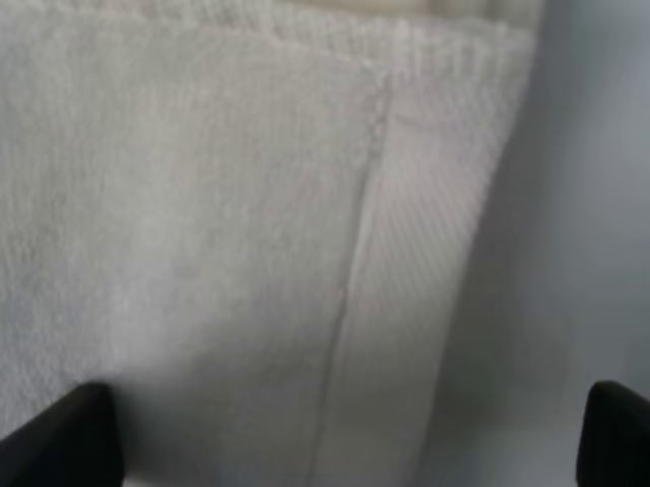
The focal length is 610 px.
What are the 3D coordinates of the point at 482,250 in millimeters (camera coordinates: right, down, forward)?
(29, 0, 111)

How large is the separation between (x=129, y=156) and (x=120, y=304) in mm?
27

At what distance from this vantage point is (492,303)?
0.117 m

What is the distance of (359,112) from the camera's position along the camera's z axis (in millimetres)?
95

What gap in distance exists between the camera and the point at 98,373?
113 millimetres

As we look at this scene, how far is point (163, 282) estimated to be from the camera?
0.106 m

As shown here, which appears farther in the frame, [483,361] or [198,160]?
[483,361]

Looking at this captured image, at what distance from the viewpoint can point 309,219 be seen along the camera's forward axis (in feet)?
0.333

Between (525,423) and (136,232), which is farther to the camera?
(525,423)

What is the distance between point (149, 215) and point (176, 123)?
0.055ft

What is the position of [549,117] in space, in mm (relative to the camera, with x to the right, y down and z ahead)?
(37, -22, 102)

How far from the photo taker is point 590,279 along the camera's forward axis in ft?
0.378

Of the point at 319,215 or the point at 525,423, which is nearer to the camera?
the point at 319,215

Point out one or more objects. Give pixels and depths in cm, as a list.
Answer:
- towel (183, 203): 10.0 cm

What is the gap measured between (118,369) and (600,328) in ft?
0.301

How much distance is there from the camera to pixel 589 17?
95mm

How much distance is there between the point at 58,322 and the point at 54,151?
0.032m

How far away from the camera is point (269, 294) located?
0.107 m
